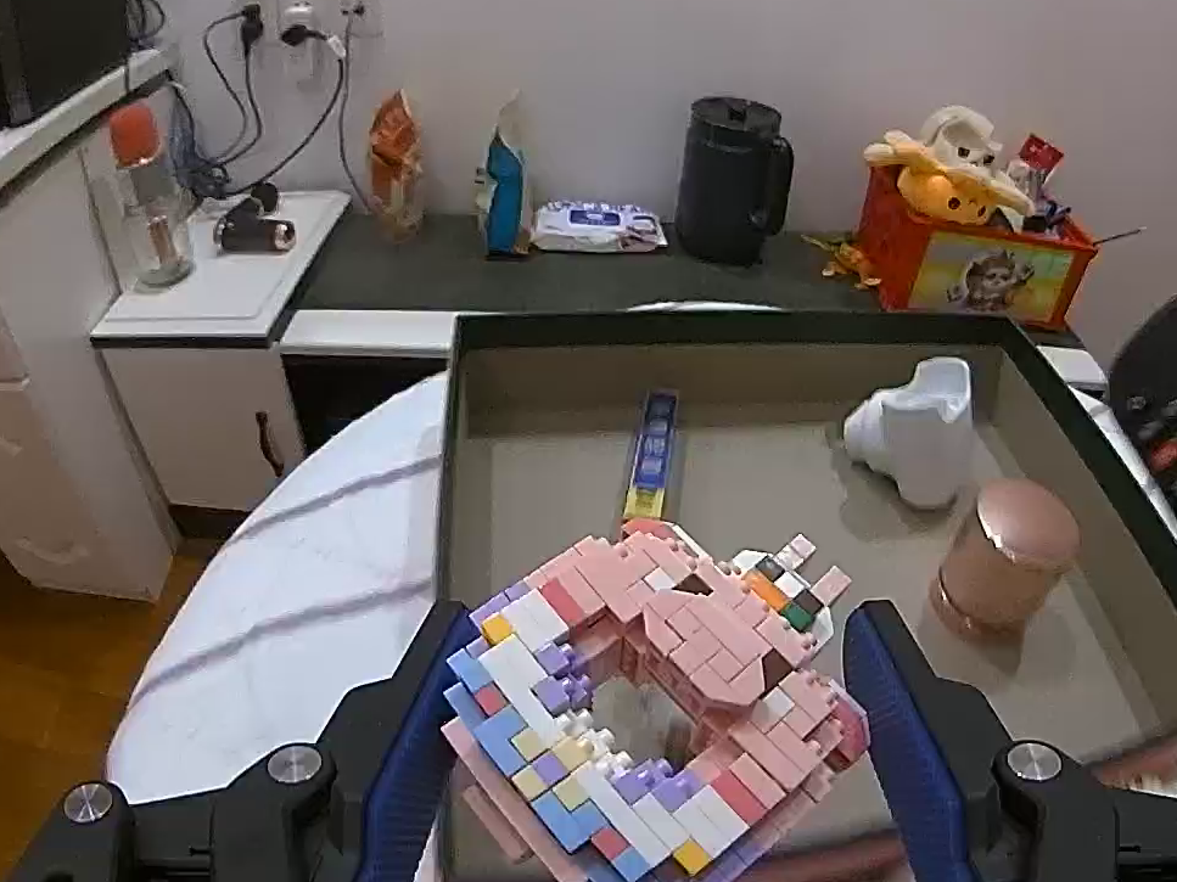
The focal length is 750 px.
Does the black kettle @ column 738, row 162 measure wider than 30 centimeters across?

no

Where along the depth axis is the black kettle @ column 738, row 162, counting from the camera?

97.4 centimeters

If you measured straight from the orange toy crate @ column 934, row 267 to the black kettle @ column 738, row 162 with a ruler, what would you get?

31.1 centimeters

